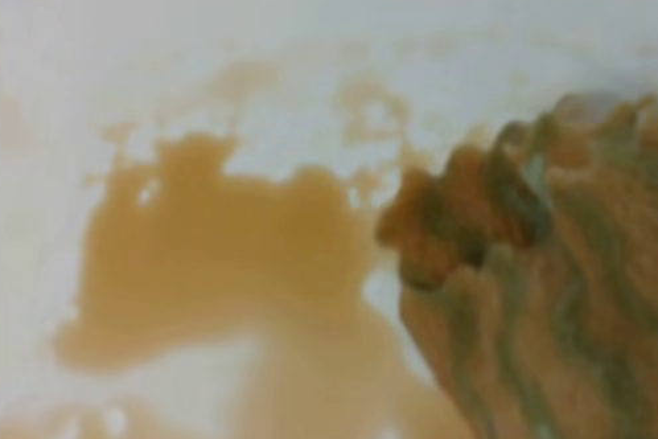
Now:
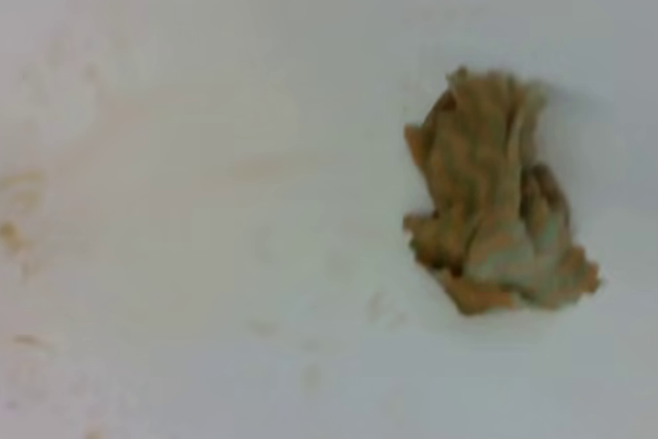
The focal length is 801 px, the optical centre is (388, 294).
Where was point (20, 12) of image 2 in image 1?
out of view
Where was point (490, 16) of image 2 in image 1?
out of view
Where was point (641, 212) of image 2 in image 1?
out of view
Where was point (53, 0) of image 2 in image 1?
out of view
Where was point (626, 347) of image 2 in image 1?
out of view
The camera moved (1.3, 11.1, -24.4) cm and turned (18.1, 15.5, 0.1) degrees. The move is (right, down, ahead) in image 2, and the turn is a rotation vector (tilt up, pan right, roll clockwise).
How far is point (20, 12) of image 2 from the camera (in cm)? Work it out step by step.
Same point in image 1: out of view, so can't triangulate
Depth by eye ≈ 41.1 cm
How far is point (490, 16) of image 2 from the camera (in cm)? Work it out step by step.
Same point in image 1: out of view, so can't triangulate
Depth by eye ≈ 42.3 cm
